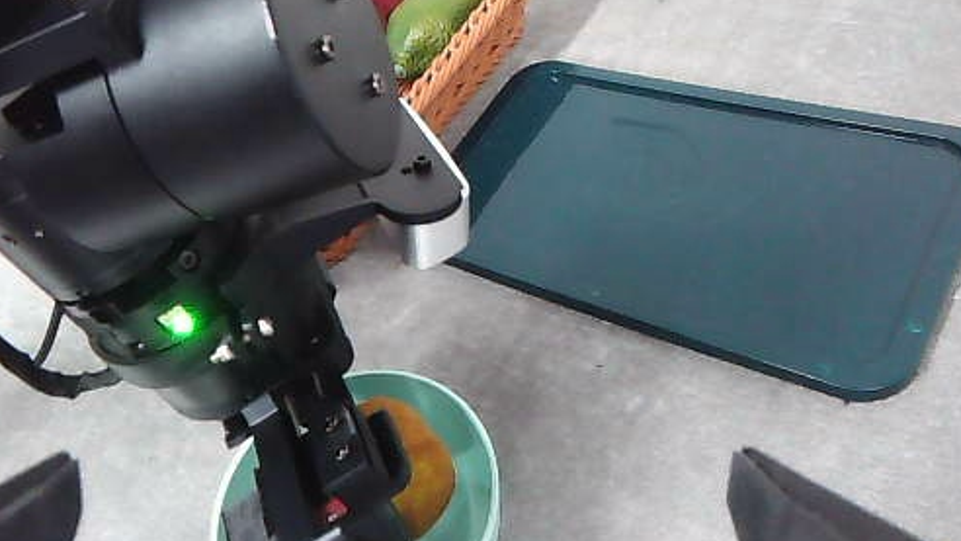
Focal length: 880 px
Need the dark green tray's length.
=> 27.0 centimeters
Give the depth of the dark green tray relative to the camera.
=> 44.2 centimeters
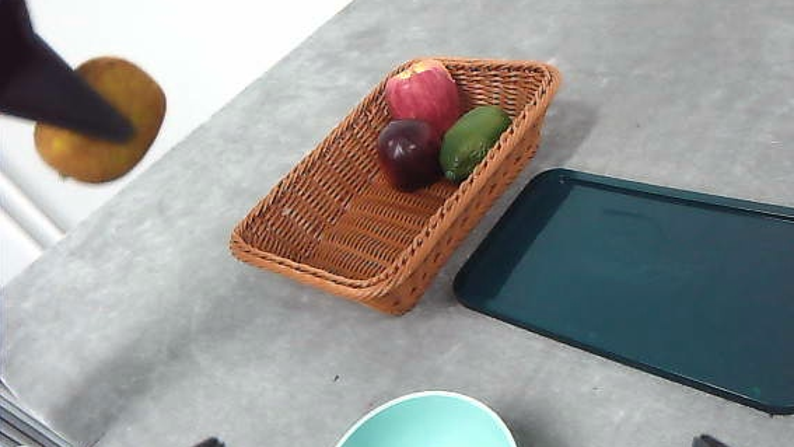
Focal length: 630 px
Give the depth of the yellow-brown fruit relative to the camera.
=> 30.8 centimeters
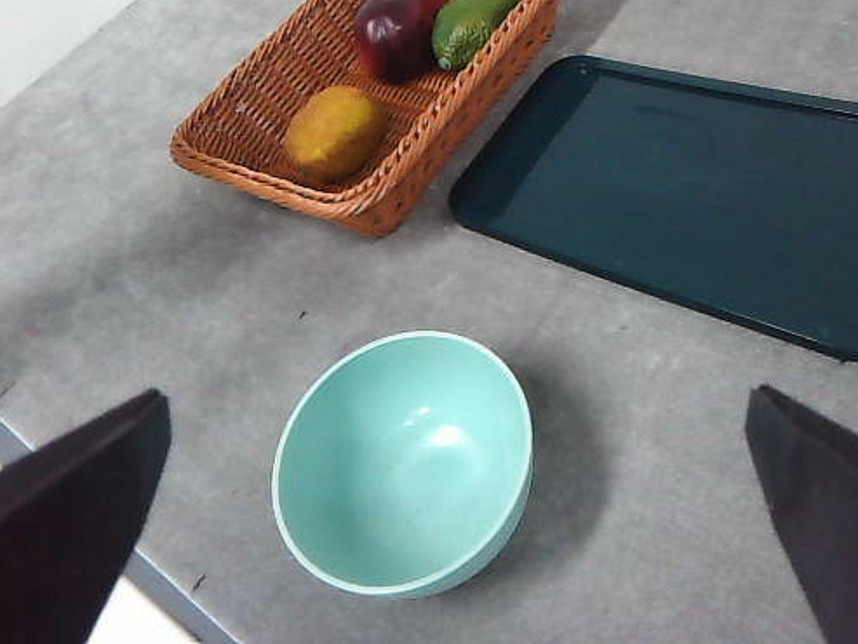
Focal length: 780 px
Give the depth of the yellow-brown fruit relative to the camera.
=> 50.8 centimeters
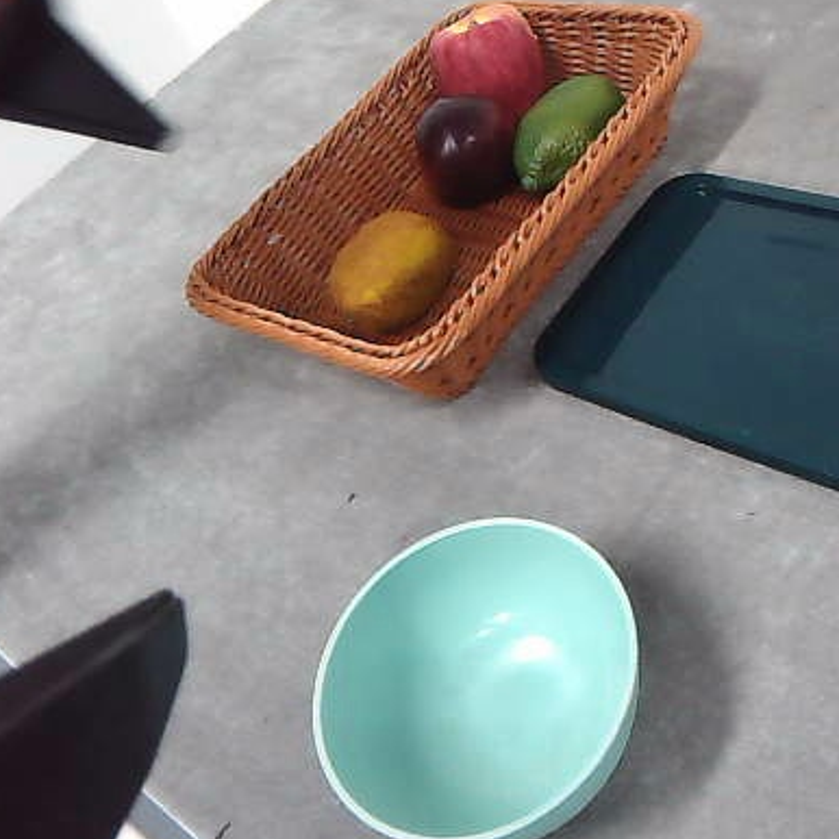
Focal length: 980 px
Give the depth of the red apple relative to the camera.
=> 58.2 centimeters
